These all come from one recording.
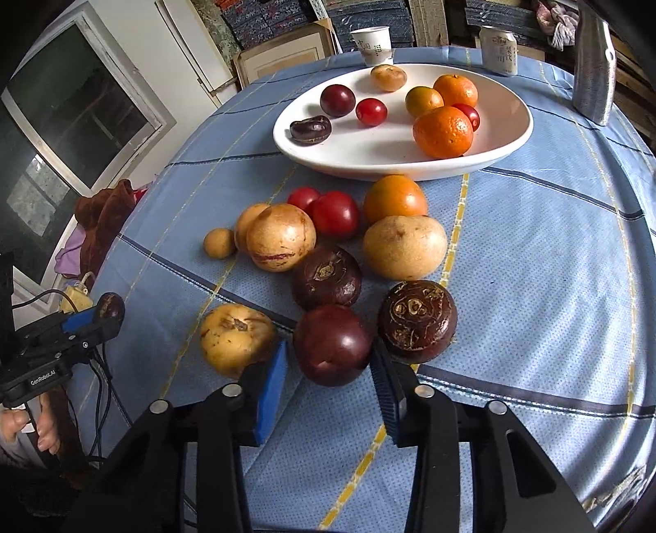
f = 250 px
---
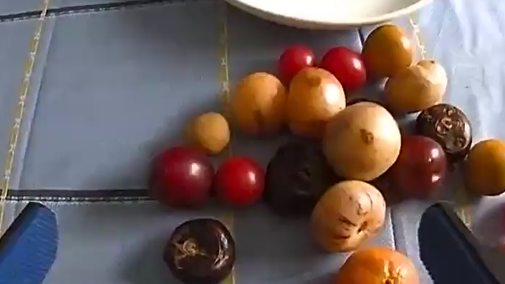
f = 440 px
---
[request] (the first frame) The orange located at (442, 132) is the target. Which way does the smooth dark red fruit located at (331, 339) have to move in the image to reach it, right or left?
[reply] right
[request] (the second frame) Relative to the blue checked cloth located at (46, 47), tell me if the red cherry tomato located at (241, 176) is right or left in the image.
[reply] right
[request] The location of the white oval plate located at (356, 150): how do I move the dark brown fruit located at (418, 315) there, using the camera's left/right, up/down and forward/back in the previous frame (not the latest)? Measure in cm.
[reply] left by 1.7, then up by 13.0, then forward by 9.2
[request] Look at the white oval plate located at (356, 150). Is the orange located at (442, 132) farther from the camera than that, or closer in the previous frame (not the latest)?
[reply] closer
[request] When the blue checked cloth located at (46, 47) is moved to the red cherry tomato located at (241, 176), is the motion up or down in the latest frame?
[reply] down
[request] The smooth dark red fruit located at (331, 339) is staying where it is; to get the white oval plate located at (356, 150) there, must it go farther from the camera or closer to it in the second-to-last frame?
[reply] closer
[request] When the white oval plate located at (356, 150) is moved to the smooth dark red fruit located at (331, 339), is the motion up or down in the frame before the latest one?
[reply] down
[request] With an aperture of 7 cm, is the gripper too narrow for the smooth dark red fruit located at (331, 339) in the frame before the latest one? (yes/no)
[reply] No
